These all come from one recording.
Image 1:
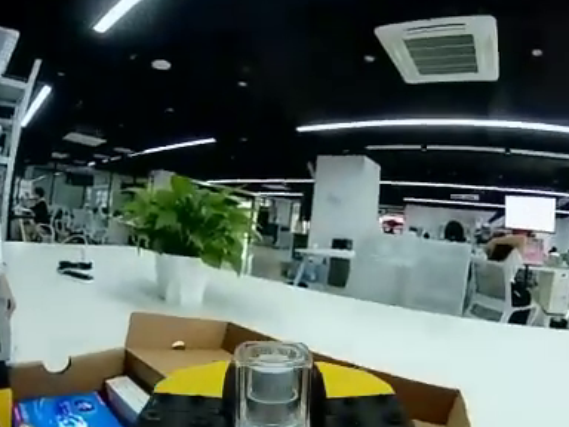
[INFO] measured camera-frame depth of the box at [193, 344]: 1.1ft
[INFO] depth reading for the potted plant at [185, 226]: 2.4ft
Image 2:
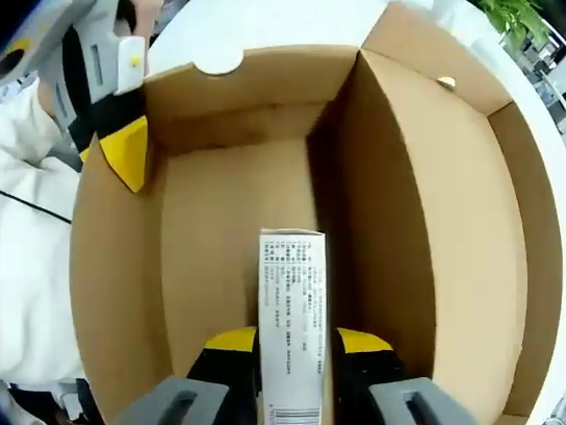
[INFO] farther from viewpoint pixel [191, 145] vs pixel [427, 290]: Pixel [191, 145]
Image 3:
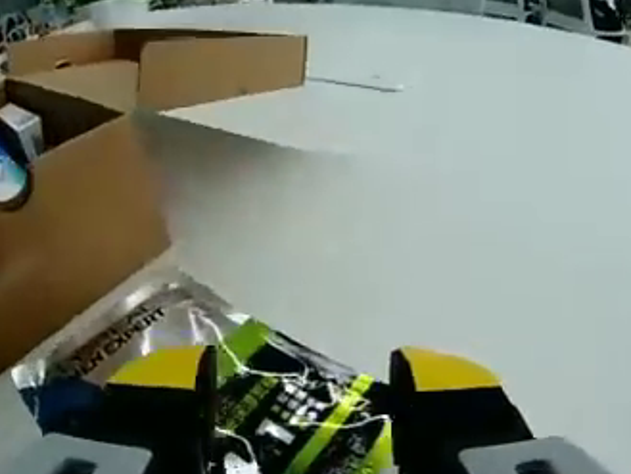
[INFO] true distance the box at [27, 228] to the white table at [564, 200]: 1.1ft
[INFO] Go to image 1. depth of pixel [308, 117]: 13.1ft
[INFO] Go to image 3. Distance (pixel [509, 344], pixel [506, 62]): 1.6ft
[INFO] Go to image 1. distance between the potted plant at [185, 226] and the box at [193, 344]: 1.4ft
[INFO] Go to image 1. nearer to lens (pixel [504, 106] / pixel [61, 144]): Pixel [504, 106]
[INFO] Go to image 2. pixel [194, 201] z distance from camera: 0.5ft
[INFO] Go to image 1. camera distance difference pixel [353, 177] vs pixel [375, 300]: 13.6ft
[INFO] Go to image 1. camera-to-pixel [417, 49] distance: 6.7ft
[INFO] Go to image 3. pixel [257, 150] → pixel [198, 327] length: 0.6ft
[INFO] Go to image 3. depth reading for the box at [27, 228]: 0.5ft
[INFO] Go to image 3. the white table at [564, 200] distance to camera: 0.8ft
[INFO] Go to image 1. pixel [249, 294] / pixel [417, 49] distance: 7.2ft
